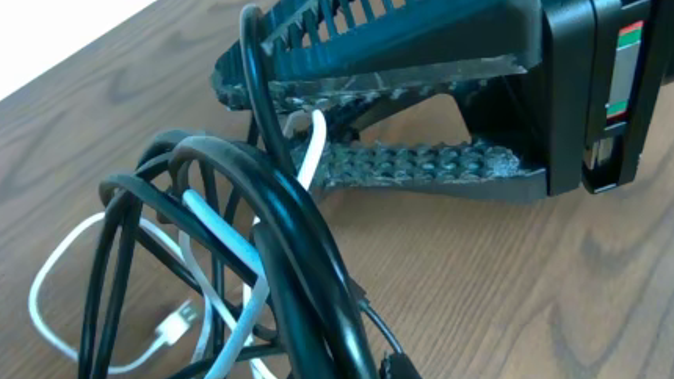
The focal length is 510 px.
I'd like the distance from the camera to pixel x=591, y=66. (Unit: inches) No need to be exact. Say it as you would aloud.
four inches
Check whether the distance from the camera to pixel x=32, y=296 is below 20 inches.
yes
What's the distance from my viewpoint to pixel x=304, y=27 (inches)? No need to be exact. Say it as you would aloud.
five inches
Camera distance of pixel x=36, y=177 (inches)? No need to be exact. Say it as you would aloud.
eighteen inches
